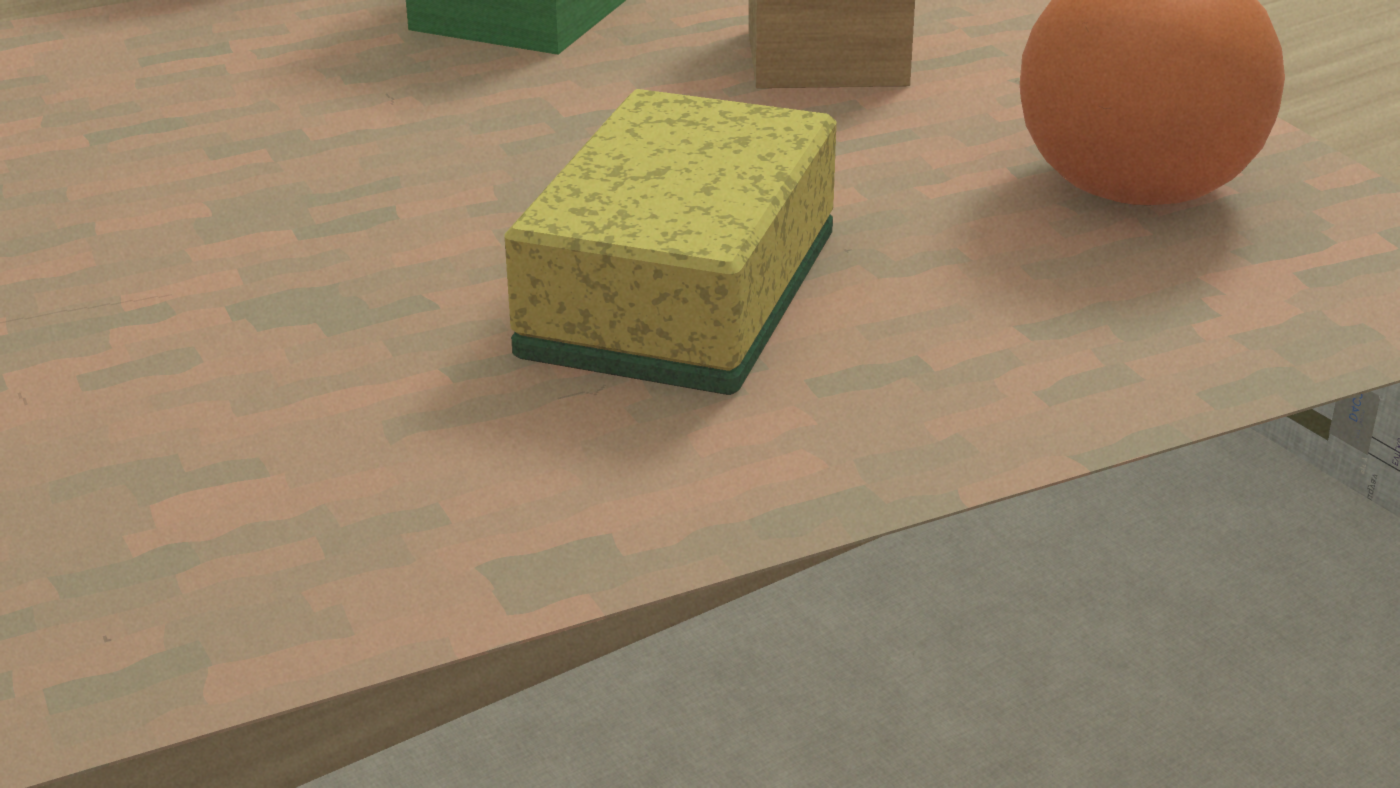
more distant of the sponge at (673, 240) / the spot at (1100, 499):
the spot at (1100, 499)
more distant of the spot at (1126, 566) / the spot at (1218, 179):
the spot at (1126, 566)
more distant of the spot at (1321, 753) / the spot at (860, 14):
the spot at (1321, 753)
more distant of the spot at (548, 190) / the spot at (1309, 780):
the spot at (1309, 780)
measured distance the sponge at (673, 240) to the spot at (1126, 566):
54.1 in
